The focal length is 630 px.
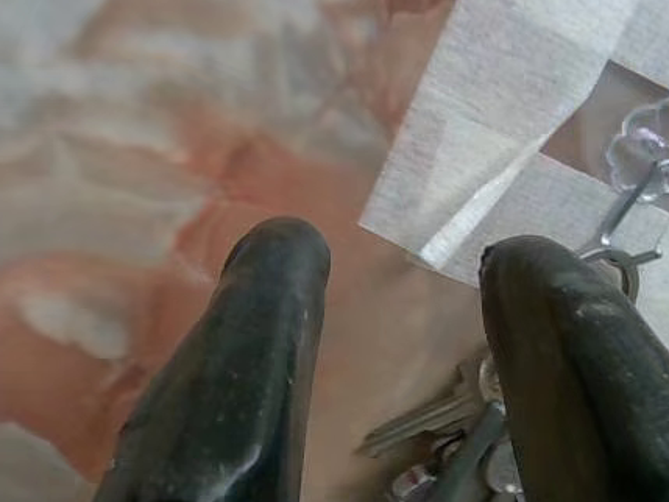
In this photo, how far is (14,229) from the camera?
0.135 m

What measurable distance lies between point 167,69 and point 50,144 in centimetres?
2.9

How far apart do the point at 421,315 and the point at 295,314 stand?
8.6cm

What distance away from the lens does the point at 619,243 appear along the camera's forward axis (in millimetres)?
151

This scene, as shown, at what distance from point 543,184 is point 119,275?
0.098 metres

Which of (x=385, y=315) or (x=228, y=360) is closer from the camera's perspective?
(x=228, y=360)

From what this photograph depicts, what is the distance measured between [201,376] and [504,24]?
0.333 feet

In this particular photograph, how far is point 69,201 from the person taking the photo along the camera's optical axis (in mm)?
134

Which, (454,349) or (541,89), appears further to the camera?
(454,349)

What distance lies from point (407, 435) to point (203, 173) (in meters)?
0.085

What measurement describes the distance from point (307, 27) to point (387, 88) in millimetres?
21

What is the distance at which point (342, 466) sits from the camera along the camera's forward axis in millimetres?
166

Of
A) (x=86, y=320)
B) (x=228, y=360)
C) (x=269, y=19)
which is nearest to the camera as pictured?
(x=228, y=360)

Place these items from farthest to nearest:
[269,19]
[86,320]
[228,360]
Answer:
[86,320] → [269,19] → [228,360]

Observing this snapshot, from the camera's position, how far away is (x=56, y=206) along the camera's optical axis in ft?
0.439

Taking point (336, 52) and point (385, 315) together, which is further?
point (385, 315)

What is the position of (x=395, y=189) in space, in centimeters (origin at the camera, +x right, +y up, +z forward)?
(1.3, 1.4, 14.1)

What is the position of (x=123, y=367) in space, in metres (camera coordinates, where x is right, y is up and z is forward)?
(-0.050, -0.027, 0.151)

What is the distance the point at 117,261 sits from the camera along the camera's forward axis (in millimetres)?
141

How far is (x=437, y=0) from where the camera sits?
0.414 ft

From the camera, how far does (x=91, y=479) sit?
161 mm

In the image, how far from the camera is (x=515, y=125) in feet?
0.450

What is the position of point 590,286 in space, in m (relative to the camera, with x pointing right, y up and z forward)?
(0.030, -0.004, 0.073)
